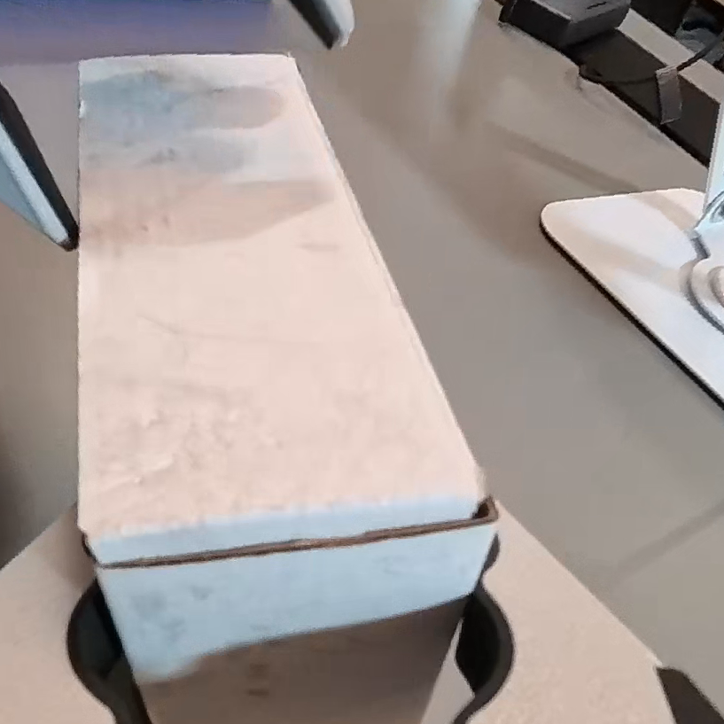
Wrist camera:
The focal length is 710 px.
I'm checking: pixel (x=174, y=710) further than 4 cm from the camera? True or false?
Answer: True.
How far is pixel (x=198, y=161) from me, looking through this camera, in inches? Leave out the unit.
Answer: 5.8
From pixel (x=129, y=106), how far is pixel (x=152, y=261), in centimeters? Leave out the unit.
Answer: 5.3
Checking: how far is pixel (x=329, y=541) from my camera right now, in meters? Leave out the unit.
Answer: 0.088
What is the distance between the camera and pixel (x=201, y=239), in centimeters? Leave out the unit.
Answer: 12.7
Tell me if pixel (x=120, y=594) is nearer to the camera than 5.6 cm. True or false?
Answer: False.
